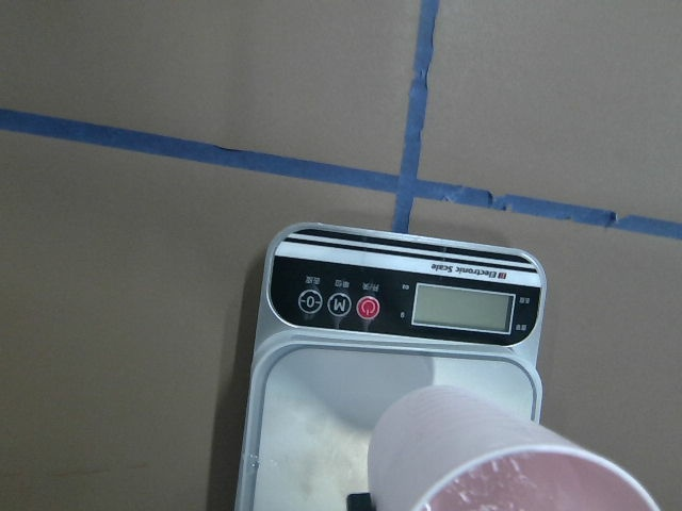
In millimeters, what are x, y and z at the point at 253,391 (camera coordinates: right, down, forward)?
(-41, 61, 227)

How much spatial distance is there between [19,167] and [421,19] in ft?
0.72

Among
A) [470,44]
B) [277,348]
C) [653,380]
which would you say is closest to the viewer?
[277,348]

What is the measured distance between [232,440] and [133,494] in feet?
0.19

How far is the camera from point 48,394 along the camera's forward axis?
0.25 metres

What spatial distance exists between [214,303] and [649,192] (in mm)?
259

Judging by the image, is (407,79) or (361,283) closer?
(361,283)

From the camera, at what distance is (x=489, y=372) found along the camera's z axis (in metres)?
0.24

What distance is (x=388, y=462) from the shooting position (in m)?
0.18

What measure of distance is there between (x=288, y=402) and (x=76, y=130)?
0.552 ft

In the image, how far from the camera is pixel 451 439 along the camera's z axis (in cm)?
17.4

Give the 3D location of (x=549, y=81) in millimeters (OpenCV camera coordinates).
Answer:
(118, -100, 280)

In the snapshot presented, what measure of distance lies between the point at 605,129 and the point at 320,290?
0.19m

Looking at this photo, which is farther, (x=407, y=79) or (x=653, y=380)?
(x=653, y=380)

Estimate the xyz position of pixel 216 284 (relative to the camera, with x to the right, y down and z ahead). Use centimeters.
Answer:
(-6.5, 1.4, 25.8)

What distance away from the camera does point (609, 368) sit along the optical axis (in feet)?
0.97

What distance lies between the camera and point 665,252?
298 millimetres

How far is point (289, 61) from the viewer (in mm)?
258

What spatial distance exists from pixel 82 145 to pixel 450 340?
0.684ft

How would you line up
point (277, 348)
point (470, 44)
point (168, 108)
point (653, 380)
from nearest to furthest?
point (277, 348) → point (168, 108) → point (470, 44) → point (653, 380)

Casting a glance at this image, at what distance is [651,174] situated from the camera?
0.963ft

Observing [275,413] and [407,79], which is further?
[407,79]

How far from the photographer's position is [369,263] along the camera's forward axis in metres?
0.25
